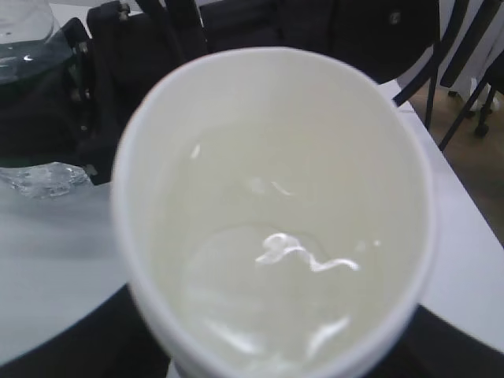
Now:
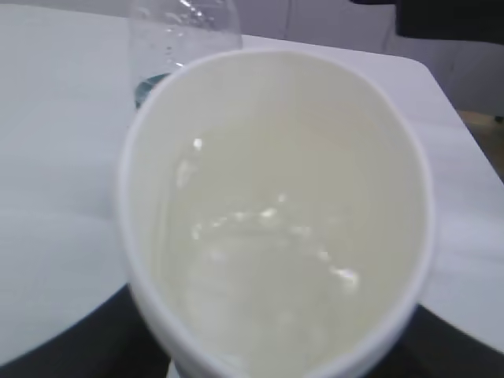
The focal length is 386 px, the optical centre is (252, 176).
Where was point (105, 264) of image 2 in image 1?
[25, 271]
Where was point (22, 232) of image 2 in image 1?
out of view
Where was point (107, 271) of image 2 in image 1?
[27, 278]
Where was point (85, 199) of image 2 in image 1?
[3, 202]
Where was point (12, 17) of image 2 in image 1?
out of view
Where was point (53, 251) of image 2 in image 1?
out of view
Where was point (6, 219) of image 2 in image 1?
out of view
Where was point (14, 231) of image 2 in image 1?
out of view
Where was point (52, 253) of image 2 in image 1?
out of view
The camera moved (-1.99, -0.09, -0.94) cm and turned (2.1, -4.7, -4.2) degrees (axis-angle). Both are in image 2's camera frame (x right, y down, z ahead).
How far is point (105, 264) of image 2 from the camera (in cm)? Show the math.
Same point in image 1: (25, 271)
Lens distortion: small
Without the rotation = (25, 271) rotated by (-2.1, 4.7, 4.2) degrees = (57, 266)
Parallax in x = 57 - 105 = -48 px
Pixels from centre = 57 - 252 = -195 px
Depth = (focal length * move right - pixels from centre * move ahead) / parallax = (386 * (-1.99) - (-195) * (-0.94)) / (-48) = (-768.14 - 183.3) / (-48) = -951.44 / (-48) = 19.8 cm
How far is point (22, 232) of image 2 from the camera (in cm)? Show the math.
Same point in image 1: out of view, so can't triangulate
Depth by eye: about 21.7 cm
